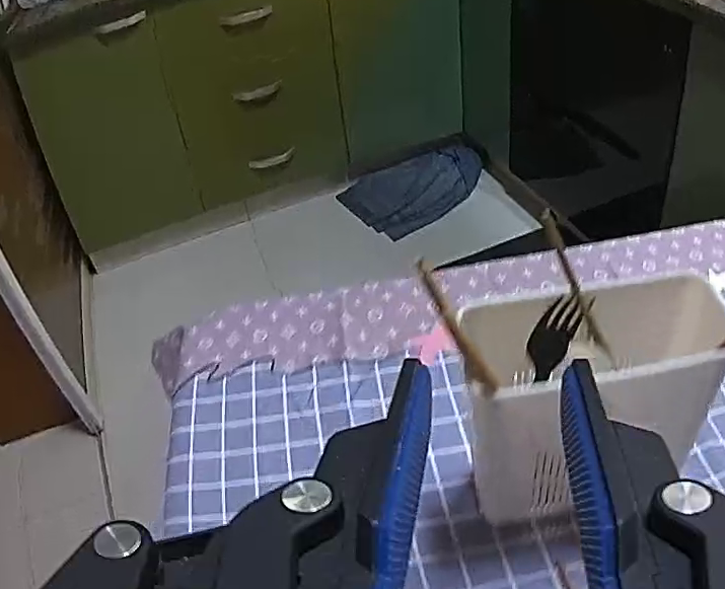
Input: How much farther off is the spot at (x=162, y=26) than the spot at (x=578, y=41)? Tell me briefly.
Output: By about 0.21 m.
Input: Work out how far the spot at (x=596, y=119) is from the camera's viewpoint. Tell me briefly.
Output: Roughly 1.32 m.
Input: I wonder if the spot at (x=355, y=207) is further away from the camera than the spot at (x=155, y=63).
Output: Yes.
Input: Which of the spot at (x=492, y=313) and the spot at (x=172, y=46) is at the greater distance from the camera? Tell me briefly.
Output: It would be the spot at (x=172, y=46).
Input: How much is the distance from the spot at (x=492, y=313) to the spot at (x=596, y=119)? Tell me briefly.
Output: Roughly 1.17 m in a straight line.
